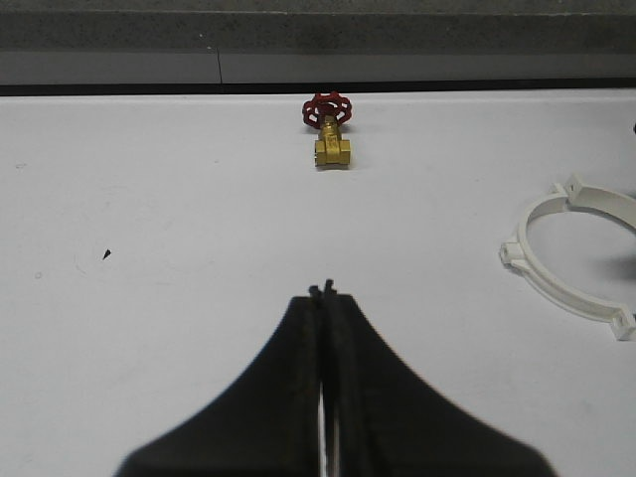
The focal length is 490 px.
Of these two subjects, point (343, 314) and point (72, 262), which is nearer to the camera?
point (343, 314)

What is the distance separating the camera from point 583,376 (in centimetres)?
34.3

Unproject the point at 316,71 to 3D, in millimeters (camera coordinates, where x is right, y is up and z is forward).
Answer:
(-3, 167, 561)

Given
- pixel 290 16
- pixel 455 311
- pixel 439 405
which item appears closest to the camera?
pixel 439 405

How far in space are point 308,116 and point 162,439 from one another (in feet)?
1.54

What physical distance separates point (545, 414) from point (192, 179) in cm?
34.8

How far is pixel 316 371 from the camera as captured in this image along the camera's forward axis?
0.09 metres

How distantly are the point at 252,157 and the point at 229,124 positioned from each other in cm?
6.1

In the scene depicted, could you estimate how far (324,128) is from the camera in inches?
19.38

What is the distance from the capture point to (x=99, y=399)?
0.32 metres

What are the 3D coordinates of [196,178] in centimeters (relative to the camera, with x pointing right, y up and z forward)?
(-11.8, 3.7, 46.8)

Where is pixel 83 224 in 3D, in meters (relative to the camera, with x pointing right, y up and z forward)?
(-0.203, -0.007, 0.424)

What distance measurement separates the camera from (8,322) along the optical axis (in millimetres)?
357

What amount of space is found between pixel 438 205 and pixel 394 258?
80 millimetres

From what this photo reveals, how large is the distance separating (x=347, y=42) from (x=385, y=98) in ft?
0.27

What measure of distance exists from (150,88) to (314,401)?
0.55 meters

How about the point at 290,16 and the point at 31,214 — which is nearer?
the point at 31,214

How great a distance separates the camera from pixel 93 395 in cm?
32.3

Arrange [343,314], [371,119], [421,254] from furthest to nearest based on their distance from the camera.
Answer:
[371,119] → [421,254] → [343,314]

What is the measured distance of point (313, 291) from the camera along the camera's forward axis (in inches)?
15.12

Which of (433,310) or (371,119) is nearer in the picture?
(433,310)

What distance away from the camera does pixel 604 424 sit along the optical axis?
32.0 centimetres

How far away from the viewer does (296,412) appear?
0.07m
